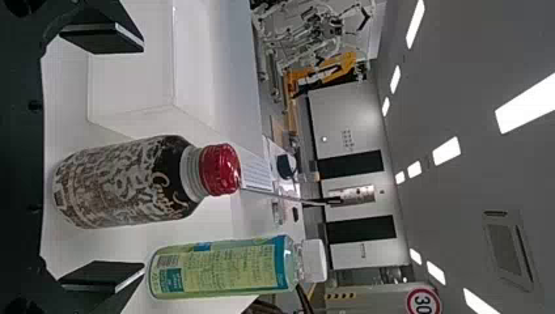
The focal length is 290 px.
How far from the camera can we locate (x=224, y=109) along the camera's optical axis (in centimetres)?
50.4

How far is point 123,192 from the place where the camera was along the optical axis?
18.6cm

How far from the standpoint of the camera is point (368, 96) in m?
7.063

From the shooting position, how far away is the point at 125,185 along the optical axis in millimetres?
185

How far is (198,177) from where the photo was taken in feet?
0.625

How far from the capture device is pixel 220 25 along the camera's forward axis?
0.531 m

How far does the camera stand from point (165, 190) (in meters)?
0.185

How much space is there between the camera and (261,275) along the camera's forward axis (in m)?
0.255

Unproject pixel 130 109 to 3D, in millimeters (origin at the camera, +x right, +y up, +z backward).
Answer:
(-124, 38, -231)

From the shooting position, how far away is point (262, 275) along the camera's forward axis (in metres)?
0.255
